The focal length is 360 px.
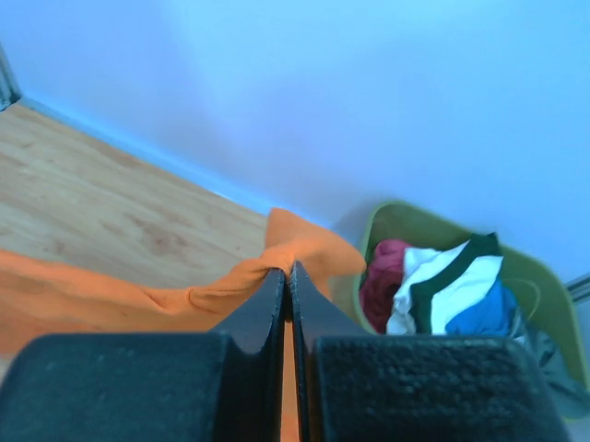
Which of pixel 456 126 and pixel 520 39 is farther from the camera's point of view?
pixel 456 126

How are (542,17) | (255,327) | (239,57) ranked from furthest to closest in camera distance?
1. (239,57)
2. (542,17)
3. (255,327)

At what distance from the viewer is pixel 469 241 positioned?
61.5 centimetres

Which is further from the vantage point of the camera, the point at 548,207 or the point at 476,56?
the point at 548,207

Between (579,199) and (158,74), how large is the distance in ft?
2.299

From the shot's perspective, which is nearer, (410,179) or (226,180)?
(410,179)

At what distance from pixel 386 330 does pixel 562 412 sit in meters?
0.255

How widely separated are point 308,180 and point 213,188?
208 millimetres

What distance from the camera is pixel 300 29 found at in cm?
48.0

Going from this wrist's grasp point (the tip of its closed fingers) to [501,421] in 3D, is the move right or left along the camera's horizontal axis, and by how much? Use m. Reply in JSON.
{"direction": "right", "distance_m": 0.018}

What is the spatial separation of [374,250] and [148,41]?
21.53 inches

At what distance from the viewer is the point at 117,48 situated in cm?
59.7

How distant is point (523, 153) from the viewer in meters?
0.505

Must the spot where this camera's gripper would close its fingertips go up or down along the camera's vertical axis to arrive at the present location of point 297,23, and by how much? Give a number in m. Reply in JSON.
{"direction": "up", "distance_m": 0.284}

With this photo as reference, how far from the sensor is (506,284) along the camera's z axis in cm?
68.4

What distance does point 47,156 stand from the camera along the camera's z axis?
687mm

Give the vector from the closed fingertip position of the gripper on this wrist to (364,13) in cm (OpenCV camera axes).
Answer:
(9.3, -27.7, 29.1)

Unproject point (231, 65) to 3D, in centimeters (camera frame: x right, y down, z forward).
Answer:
(-9.2, -23.9, 55.3)

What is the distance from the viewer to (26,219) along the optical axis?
0.605m

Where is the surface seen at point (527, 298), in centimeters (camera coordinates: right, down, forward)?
(44.5, 14.9, 66.3)

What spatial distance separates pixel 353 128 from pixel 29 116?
66.2 cm

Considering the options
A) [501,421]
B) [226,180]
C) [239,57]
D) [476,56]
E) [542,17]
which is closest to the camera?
[501,421]

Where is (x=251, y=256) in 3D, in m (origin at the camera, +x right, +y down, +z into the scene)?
(-0.076, 0.071, 0.684)

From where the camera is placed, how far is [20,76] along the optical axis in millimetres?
728

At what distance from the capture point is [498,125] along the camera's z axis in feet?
1.600

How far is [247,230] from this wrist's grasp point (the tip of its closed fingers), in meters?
0.572

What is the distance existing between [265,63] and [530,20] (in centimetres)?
33.5
